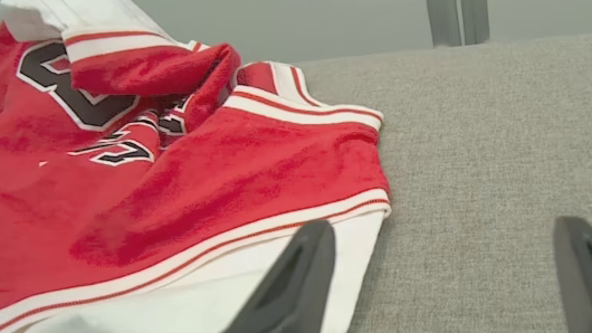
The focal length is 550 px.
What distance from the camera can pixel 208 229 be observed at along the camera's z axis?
0.26 m

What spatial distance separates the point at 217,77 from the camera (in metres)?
0.34

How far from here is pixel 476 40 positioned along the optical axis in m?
0.69

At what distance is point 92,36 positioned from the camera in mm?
339

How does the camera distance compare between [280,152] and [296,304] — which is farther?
[280,152]

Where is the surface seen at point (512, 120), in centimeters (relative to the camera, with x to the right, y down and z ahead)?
(11.7, -2.6, 28.5)

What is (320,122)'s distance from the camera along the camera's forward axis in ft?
0.97

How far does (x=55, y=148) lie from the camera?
0.33m

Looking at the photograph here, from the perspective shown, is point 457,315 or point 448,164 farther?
point 448,164

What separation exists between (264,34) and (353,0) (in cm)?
13.4

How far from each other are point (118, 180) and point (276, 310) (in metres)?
0.21

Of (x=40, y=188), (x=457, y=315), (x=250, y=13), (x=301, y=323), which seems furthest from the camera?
(x=250, y=13)

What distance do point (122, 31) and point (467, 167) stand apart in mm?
214

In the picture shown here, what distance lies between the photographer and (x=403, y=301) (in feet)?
0.68

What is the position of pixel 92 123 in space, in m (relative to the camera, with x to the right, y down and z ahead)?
(-0.111, -0.023, 0.340)

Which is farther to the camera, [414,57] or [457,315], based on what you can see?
[414,57]

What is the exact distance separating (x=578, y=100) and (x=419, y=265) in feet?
0.48

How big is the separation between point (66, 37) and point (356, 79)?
171 mm

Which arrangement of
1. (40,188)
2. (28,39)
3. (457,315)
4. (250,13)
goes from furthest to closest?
(250,13) > (28,39) > (40,188) > (457,315)

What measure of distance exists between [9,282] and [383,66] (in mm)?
255

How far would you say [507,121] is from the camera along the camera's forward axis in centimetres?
28.4

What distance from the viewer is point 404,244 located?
0.23 meters

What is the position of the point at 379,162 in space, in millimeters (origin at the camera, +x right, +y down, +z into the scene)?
(41, -2, 272)
